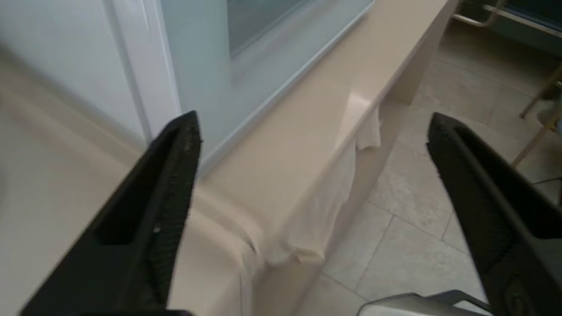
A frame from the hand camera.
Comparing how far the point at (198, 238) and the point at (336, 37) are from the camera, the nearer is the point at (198, 238).
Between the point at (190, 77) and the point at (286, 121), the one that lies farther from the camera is the point at (286, 121).
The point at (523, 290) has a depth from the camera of eight centimetres.
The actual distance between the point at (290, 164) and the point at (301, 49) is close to fourteen centimetres.
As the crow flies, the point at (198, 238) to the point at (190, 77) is thirteen centimetres.
